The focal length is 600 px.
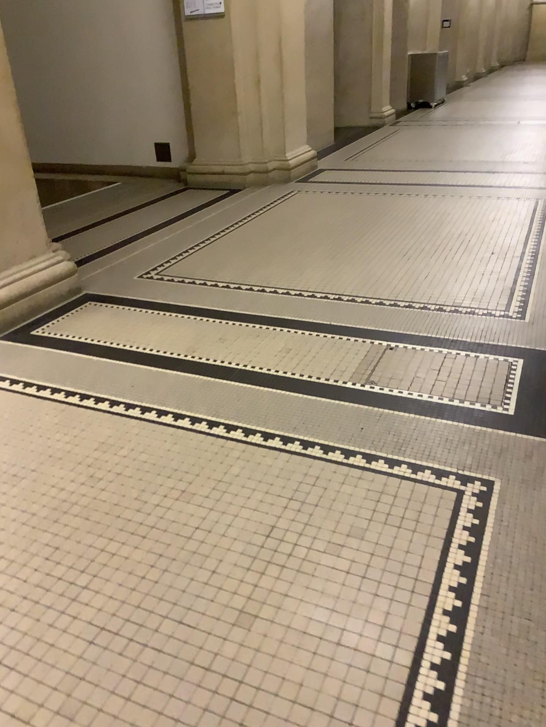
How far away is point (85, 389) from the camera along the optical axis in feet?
8.69

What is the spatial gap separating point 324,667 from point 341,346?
1687mm

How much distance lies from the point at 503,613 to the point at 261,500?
77cm

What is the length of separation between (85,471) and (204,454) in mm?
421

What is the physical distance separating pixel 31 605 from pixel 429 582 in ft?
3.48

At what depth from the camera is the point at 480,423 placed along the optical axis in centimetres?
226

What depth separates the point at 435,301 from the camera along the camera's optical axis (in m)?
3.35

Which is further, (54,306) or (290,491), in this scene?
(54,306)

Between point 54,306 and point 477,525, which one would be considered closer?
point 477,525

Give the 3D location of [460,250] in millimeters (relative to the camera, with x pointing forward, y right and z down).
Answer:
(4109, 1284, -719)

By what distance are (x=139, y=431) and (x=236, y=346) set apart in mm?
790

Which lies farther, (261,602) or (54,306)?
(54,306)

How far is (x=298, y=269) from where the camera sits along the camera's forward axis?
396cm

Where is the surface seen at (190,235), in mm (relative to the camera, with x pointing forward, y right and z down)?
(4727, -635, -939)

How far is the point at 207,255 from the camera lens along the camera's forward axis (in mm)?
4293

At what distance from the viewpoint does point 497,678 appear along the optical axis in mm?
1359

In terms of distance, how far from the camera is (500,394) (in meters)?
2.40

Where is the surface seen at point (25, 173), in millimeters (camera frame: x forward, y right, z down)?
(3367, -1371, -1017)

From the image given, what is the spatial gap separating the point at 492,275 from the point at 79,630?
3.03 meters

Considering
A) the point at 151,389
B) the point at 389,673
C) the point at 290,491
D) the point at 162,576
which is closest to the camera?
the point at 389,673

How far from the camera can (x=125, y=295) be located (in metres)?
3.65

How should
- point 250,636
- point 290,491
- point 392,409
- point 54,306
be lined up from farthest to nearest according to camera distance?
point 54,306
point 392,409
point 290,491
point 250,636

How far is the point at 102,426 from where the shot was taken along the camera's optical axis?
2.38 metres
